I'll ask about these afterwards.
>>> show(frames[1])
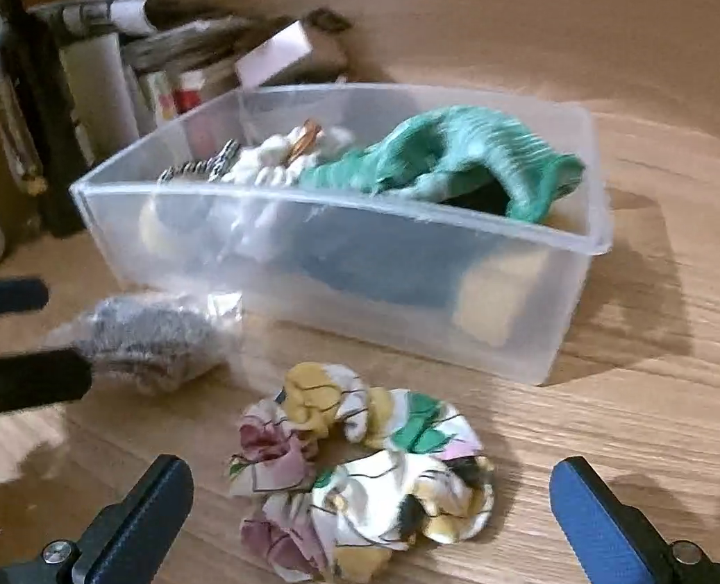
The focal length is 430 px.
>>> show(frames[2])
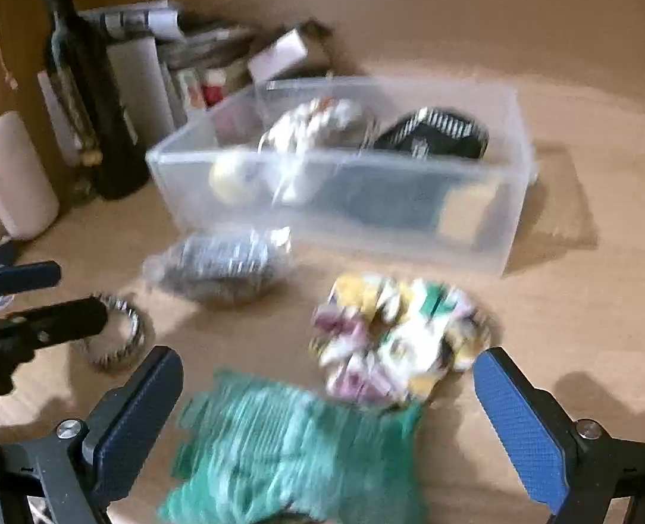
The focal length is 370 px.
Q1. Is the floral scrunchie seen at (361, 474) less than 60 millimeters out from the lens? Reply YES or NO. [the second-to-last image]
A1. NO

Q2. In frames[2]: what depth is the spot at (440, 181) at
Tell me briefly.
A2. Somewhere near 180 millimeters.

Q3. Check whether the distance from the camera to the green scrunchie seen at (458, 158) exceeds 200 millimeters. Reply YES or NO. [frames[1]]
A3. NO

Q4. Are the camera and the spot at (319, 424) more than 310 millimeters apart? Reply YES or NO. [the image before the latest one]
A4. NO

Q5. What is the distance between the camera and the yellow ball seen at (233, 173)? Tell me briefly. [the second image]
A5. 229 millimeters, roughly.

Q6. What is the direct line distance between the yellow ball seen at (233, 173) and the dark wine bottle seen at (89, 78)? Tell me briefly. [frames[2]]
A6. About 231 millimeters, straight-line.

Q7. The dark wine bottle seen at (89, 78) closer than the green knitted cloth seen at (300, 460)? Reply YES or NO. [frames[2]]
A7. NO

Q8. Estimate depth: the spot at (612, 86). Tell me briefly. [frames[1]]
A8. Maybe 293 millimeters.

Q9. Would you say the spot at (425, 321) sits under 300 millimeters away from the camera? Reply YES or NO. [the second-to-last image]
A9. YES

